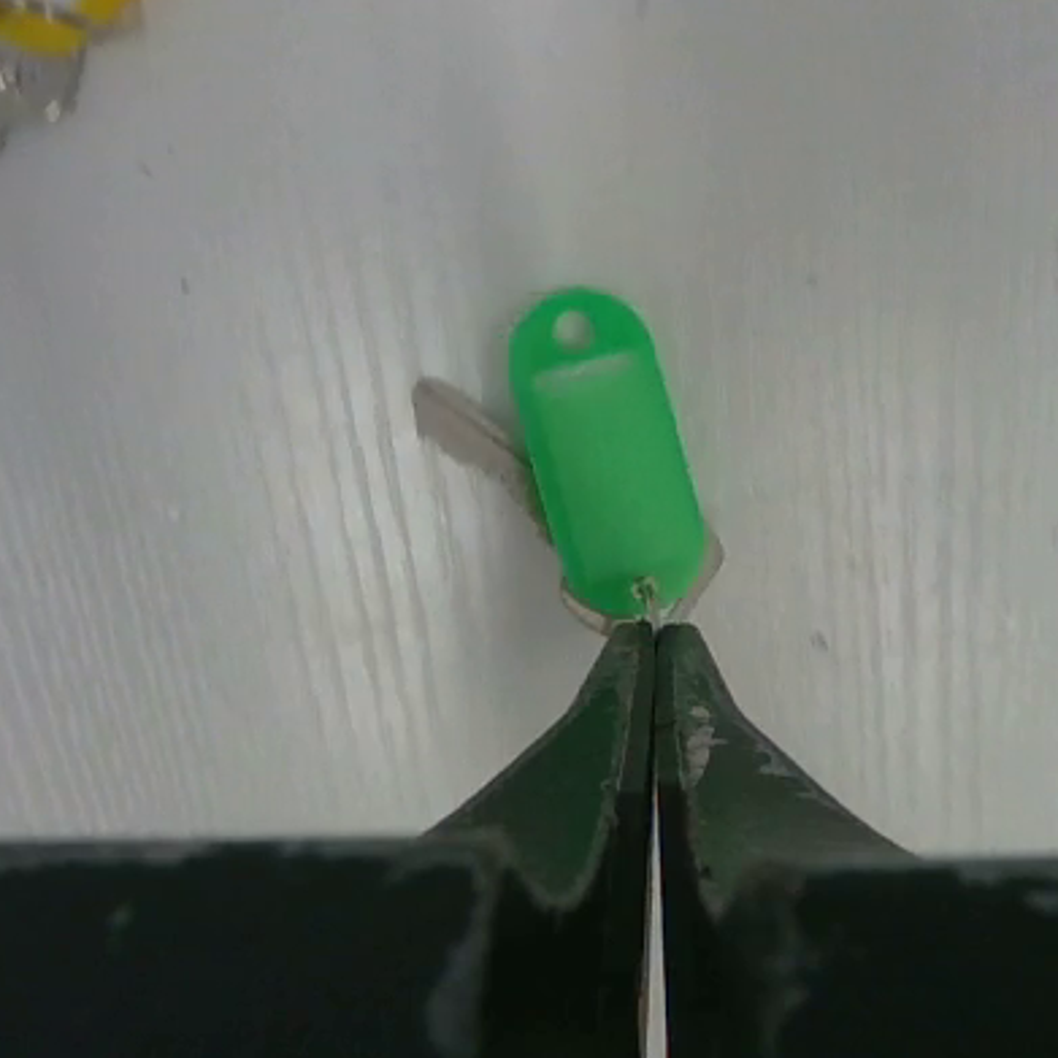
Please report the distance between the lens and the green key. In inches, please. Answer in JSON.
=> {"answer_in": 6}
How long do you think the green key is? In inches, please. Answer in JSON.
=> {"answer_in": 2}
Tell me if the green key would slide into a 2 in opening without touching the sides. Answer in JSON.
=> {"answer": true}
